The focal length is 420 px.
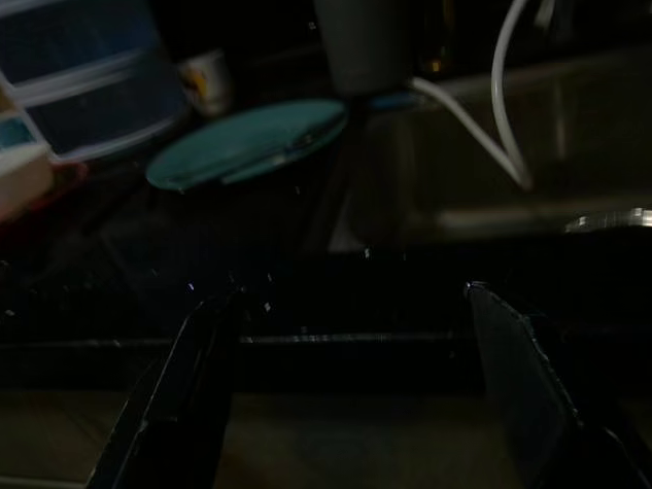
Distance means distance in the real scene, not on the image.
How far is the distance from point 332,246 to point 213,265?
3.33 inches

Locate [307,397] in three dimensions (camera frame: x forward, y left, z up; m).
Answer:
(0.204, 0.009, -0.075)

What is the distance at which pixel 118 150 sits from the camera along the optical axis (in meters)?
0.60

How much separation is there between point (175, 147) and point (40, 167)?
0.15 m

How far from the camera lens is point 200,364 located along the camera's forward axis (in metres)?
0.07

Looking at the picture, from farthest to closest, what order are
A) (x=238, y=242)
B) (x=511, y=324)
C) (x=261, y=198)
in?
(x=261, y=198) > (x=238, y=242) > (x=511, y=324)

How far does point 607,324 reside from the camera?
6.24 inches

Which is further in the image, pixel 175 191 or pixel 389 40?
pixel 389 40

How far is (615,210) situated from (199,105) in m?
0.64

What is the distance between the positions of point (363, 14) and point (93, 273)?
1.364 ft

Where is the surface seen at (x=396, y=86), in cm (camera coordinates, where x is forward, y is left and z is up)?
(55.3, -9.3, 21.2)

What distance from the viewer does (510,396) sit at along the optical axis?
85mm

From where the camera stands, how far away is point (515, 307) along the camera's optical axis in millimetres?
87

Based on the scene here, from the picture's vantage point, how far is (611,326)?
0.16m

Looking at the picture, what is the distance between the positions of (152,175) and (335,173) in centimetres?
18.5

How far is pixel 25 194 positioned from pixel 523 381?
51.4 centimetres

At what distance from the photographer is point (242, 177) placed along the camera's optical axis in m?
0.35

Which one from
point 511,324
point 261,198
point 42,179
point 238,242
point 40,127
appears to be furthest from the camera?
point 40,127

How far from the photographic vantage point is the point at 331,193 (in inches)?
13.83

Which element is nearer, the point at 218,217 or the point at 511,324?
the point at 511,324

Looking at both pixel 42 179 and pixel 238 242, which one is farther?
pixel 42 179

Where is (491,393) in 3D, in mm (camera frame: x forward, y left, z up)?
(95, -38, -34)

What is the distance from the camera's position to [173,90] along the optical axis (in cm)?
63.2
